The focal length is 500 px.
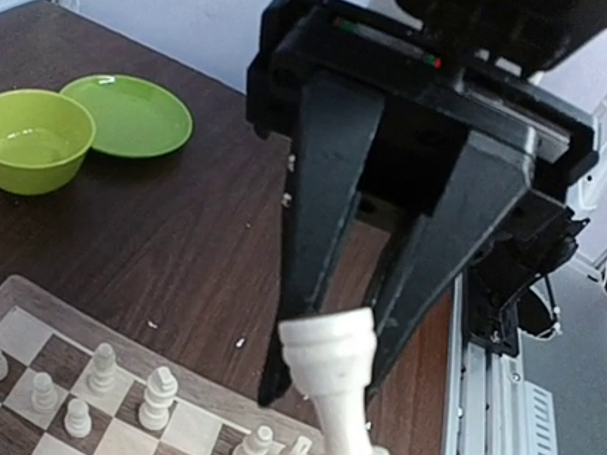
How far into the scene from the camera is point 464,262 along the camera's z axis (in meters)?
0.110

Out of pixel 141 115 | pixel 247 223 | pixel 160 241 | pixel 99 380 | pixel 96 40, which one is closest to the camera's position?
pixel 99 380

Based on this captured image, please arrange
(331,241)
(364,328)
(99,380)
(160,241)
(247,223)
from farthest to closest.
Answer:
(247,223), (160,241), (99,380), (331,241), (364,328)

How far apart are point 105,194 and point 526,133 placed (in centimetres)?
38.9

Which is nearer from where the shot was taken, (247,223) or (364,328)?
(364,328)

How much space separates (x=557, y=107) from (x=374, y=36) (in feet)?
0.177

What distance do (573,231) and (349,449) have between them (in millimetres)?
427

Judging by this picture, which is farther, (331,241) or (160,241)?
(160,241)

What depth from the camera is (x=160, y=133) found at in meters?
0.513

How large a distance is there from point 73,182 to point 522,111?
0.399 metres

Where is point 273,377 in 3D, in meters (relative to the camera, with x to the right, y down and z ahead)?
(-0.007, 0.034, 0.110)

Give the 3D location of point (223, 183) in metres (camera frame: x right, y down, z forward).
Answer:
(-0.082, -0.044, 0.505)

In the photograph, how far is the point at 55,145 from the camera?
419 mm

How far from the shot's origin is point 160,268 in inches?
15.52

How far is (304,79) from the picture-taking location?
0.395 ft

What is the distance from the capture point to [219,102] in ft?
2.030

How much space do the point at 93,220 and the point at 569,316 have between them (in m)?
0.568

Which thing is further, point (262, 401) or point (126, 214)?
point (126, 214)

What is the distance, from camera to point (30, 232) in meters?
0.363

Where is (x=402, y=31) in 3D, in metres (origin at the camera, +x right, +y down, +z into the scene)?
(0.026, -0.053, 0.124)

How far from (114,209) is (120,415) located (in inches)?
8.06

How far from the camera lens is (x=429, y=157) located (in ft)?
0.421

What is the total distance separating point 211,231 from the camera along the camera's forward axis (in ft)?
1.471
